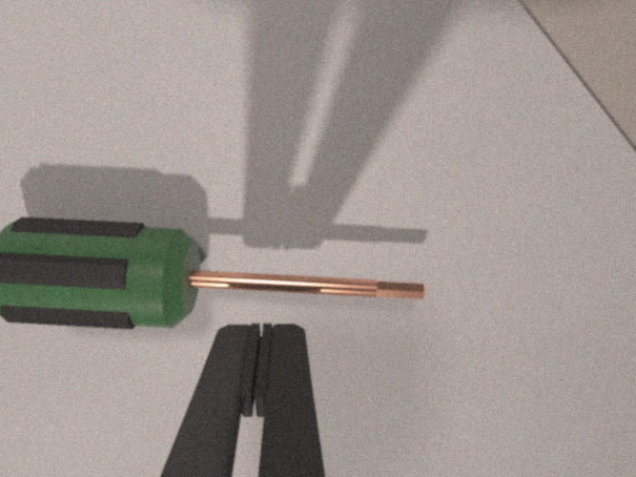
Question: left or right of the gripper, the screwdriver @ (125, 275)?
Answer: left

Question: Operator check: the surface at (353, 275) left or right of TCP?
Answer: right

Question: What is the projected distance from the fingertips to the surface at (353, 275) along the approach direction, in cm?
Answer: 1.8

